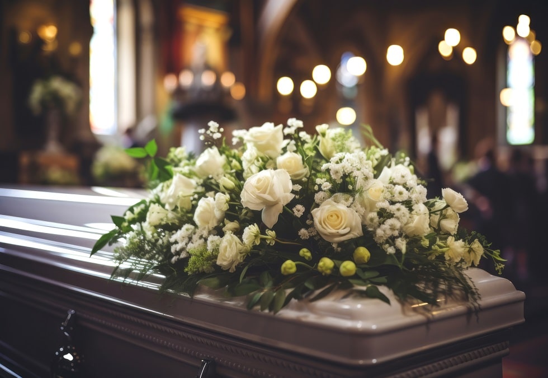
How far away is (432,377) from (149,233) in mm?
820

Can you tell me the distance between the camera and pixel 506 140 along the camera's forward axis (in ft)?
49.5

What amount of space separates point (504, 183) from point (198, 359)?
701 cm

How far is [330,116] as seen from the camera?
16.8 metres

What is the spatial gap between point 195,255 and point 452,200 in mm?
632

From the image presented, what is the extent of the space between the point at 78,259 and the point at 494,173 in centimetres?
675

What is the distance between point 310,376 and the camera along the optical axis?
1.08 meters

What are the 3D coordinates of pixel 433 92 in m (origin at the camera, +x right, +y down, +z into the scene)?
(4.88, -2.97, 16.55)

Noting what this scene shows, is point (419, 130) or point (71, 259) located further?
point (419, 130)

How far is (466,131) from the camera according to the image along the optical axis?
15602 mm

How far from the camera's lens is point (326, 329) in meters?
1.02

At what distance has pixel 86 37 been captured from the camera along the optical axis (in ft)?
35.4

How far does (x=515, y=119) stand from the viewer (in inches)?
583

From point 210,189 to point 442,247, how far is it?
63 cm

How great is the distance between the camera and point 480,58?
13.7 m

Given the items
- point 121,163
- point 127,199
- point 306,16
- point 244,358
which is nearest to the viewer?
point 244,358

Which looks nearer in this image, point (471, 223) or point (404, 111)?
point (471, 223)

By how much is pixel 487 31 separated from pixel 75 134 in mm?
9952

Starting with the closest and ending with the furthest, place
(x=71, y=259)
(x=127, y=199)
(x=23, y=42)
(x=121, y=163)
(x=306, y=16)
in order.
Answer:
(x=71, y=259)
(x=127, y=199)
(x=121, y=163)
(x=23, y=42)
(x=306, y=16)

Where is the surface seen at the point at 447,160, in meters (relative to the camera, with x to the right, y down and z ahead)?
(5.19, -0.86, 16.19)

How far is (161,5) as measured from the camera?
41.0 ft

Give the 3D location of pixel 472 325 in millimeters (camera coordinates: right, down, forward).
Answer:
(453, 311, 1229)

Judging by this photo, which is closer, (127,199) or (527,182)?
(127,199)
